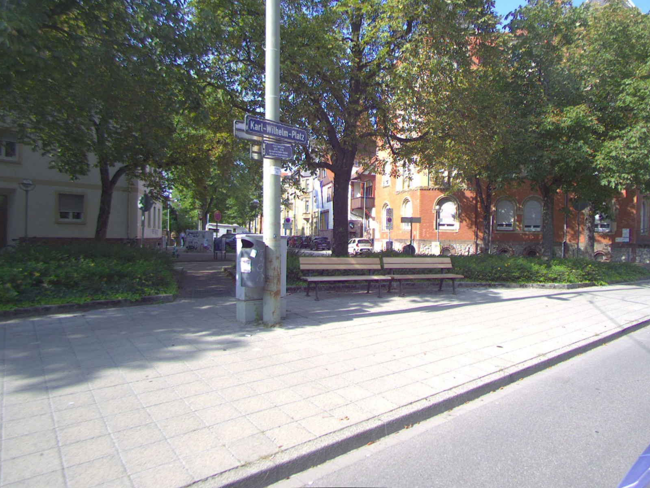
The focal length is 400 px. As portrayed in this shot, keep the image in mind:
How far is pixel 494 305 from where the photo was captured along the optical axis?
8360 millimetres

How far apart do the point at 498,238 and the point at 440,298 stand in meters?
24.0

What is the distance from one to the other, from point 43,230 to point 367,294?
21649 mm

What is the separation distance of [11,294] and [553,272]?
41.2ft

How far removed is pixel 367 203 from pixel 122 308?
145 feet

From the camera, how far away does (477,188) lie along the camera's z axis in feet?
100

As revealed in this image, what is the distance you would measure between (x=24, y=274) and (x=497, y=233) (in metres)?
30.3

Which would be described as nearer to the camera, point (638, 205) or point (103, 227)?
point (103, 227)

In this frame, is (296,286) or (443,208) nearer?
(296,286)

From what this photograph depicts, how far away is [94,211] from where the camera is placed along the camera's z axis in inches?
965

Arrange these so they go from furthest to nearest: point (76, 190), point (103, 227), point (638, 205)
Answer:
point (638, 205) → point (76, 190) → point (103, 227)

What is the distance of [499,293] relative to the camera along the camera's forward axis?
982 cm

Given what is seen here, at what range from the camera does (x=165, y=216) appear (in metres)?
42.4

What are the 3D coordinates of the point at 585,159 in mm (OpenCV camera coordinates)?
(9084, -2842, 13654)

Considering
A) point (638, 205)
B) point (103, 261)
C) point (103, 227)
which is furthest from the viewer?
point (638, 205)

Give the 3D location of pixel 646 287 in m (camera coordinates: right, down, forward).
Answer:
(10.08, 1.32, 12.24)

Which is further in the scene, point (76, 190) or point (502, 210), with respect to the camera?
point (502, 210)

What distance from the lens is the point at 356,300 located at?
831cm

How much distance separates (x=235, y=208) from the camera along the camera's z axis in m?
58.4

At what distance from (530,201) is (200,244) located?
83.6ft

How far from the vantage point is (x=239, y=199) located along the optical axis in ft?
171

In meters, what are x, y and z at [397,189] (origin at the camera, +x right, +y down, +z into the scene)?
(6.32, -4.55, 34.87)

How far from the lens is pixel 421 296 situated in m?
9.02
